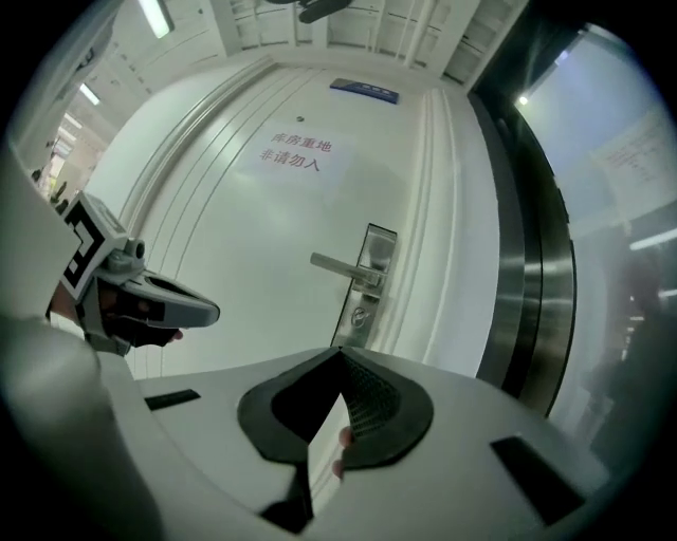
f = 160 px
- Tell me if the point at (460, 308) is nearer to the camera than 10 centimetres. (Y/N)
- N
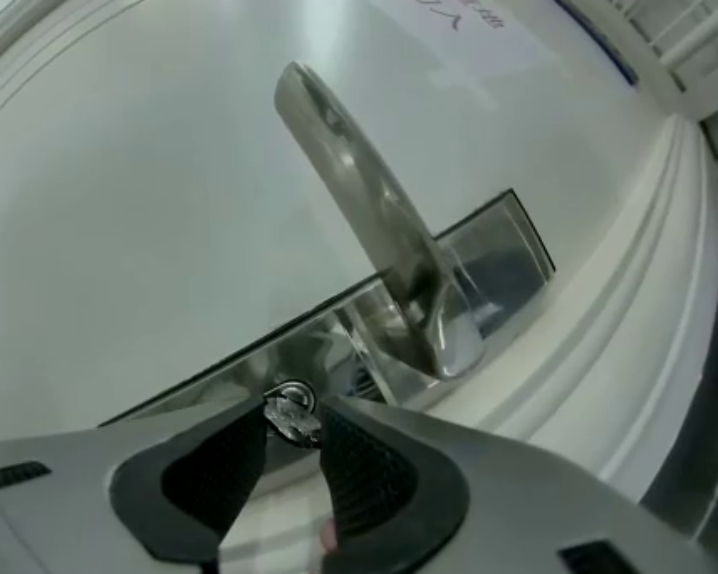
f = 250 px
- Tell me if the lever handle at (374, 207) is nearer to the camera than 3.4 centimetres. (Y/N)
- N
